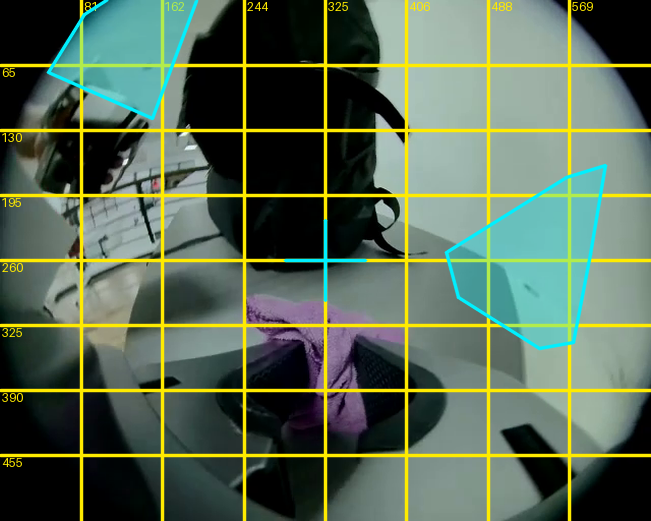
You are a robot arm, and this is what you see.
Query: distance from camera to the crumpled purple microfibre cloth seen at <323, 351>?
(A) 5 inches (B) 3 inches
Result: (B) 3 inches
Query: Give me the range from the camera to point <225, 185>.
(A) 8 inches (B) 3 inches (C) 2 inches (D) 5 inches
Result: (A) 8 inches
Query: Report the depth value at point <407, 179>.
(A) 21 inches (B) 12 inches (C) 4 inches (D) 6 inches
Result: (A) 21 inches
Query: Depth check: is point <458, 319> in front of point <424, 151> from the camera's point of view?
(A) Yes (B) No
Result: (A) Yes
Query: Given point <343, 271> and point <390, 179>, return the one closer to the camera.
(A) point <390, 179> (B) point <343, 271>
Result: (B) point <343, 271>
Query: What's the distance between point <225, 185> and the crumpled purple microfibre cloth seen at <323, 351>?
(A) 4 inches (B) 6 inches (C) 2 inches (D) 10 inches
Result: (D) 10 inches
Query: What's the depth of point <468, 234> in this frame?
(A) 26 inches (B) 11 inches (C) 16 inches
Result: (C) 16 inches
